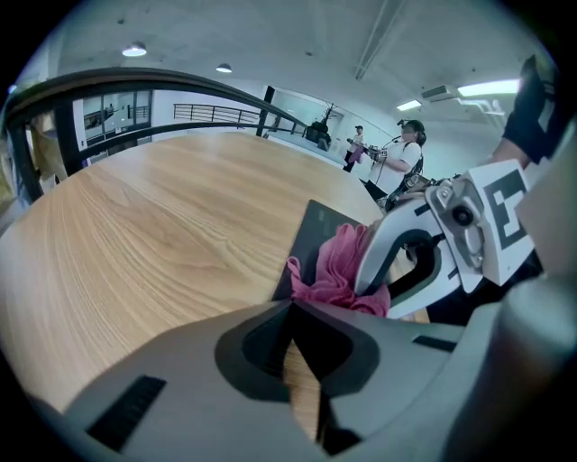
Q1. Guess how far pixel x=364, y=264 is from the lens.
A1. I'd say 10.1 centimeters.

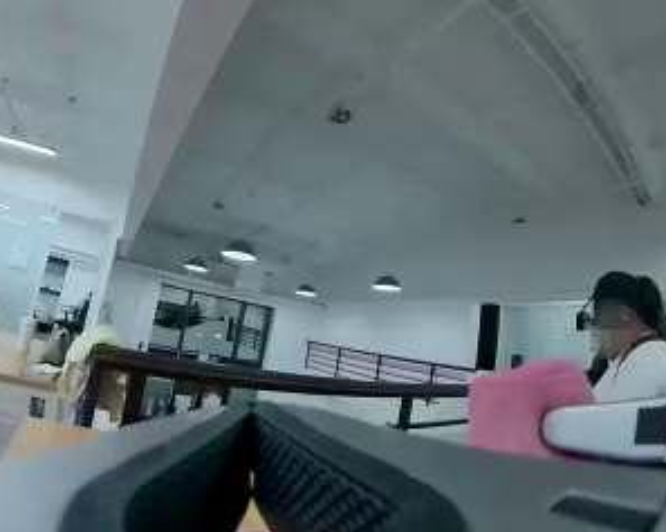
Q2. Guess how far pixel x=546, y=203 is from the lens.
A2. I'd say 443.5 centimeters.

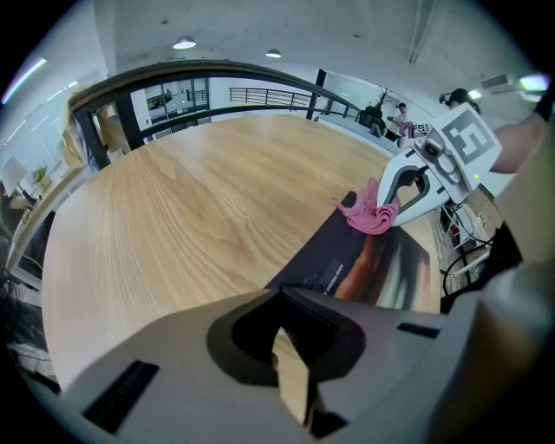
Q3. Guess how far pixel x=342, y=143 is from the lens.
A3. I'd say 43.5 centimeters.

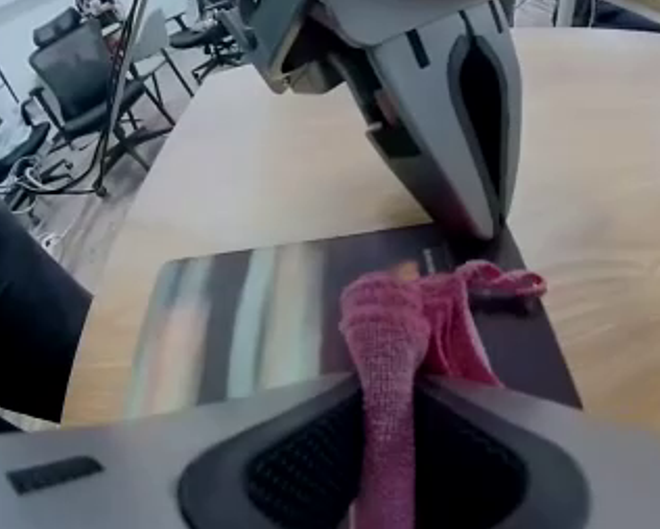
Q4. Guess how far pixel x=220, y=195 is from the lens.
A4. I'd say 21.3 centimeters.

